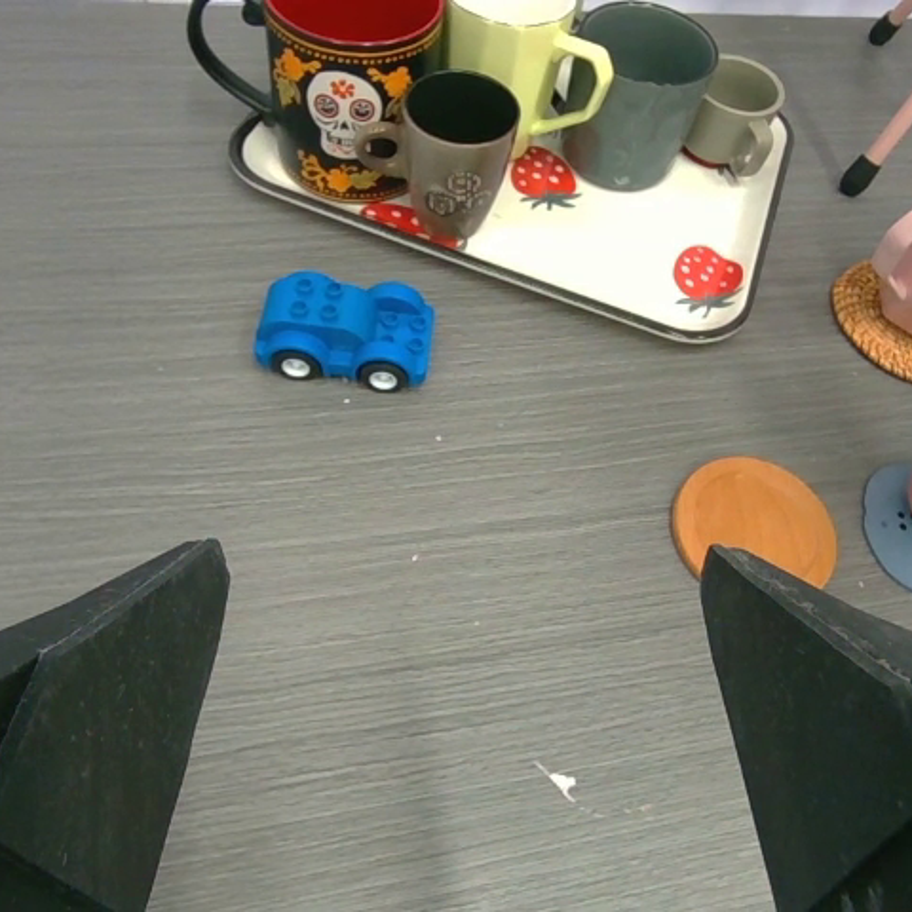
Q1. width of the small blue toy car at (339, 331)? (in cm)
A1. 4.9 cm

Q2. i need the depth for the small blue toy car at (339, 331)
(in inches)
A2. 17.3 in

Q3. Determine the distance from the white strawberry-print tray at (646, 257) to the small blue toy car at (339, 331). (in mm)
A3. 222 mm

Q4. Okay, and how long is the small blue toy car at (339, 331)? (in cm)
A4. 9.3 cm

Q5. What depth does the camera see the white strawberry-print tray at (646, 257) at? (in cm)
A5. 54.2 cm

